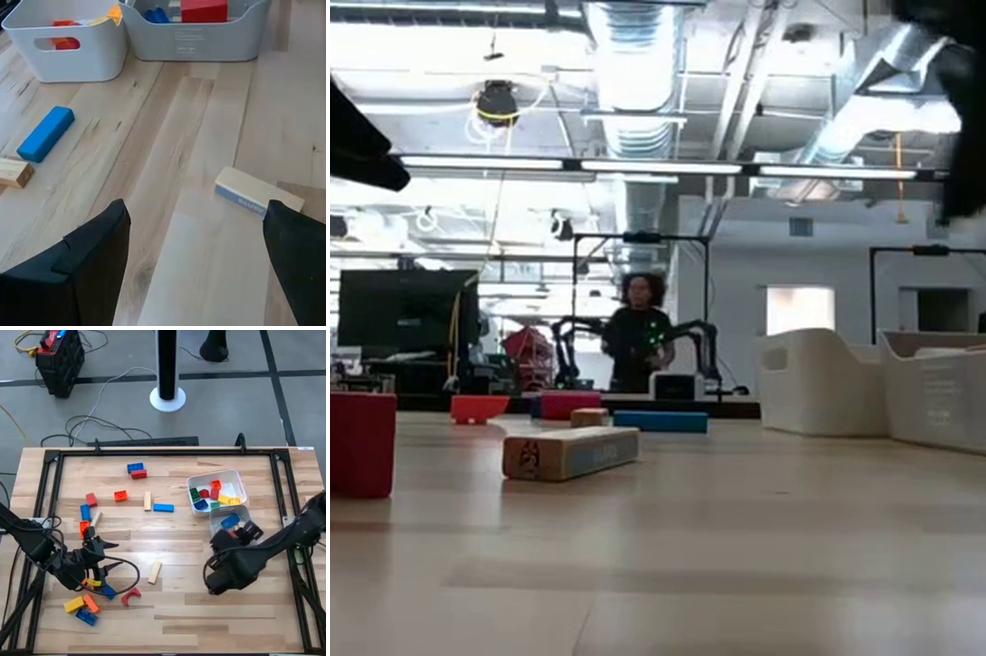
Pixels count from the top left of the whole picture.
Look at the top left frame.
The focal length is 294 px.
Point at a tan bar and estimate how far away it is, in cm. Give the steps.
Location: (256, 192)
Endpoints: (251, 209), (264, 181)
Size in pixels = sqrt((264 - 251)^2 + (209 - 181)^2) = 31 px
Real size ≈ 2.7 cm
Depth = focal length * real size / size in pixels = 294 * 2.7 / 31 = 25.6 cm
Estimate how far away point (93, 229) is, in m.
0.080
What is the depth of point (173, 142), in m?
0.320
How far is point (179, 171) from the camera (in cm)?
29.6
